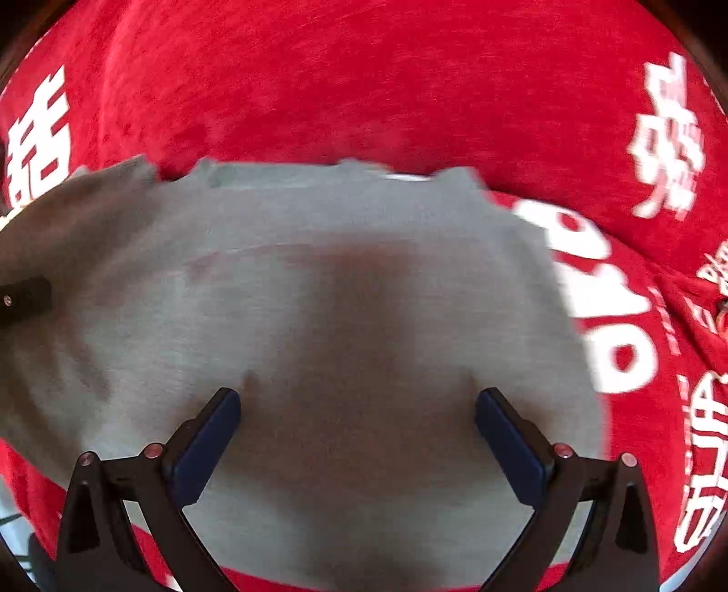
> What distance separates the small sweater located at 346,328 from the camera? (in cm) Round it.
15 cm
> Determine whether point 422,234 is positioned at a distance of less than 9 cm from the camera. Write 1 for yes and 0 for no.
0
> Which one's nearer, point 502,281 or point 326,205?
point 502,281
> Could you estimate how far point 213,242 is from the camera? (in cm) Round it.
19 cm
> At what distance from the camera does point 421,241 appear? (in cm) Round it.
18 cm
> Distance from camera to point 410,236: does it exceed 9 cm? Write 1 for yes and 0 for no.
1
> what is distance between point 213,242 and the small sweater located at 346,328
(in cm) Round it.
13 cm
